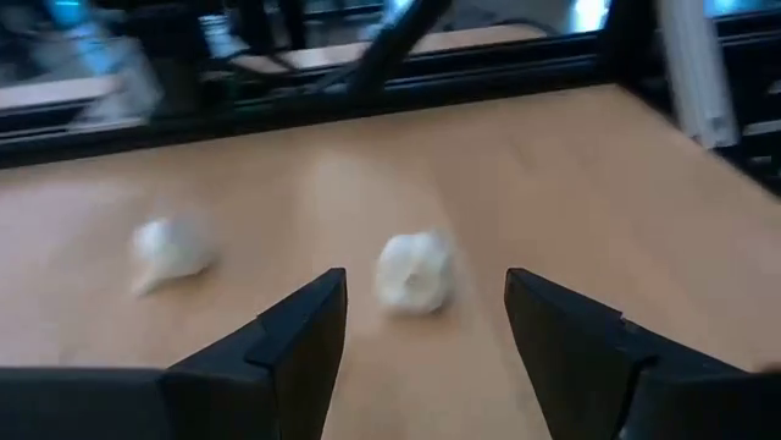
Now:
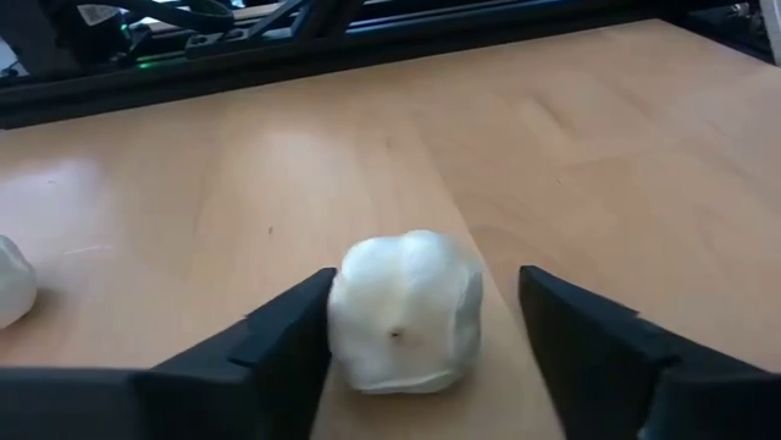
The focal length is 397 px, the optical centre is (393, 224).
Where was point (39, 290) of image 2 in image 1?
[204, 267]
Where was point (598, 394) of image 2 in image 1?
on the gripper
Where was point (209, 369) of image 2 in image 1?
on the gripper
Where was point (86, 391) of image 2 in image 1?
on the gripper
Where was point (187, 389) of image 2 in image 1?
on the gripper
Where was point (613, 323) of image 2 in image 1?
on the gripper
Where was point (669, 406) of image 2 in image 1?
on the gripper
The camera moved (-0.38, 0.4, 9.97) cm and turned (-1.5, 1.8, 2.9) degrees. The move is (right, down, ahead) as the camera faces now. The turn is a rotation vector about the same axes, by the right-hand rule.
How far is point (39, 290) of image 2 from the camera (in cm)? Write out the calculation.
In image 1: (204, 267)
Lens distortion: small
Corrected for the turn = (204, 267) rotated by (1.5, -1.8, -2.9) degrees = (191, 267)
Parallax in x = 191 - 39 = 152 px
Pixels from centre = 191 - 393 = -202 px
Depth = (focal length * move right - pixels from centre * move ahead) / parallax = (397 * (-0.38) - (-202) * 9.97) / 152 = (-150.86 - (-2013.94)) / 152 = 1863.08 / 152 = 12.3 cm
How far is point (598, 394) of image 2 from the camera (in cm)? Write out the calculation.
In image 1: it moves with the camera, so can't triangulate
Depth by eye: about 7.2 cm
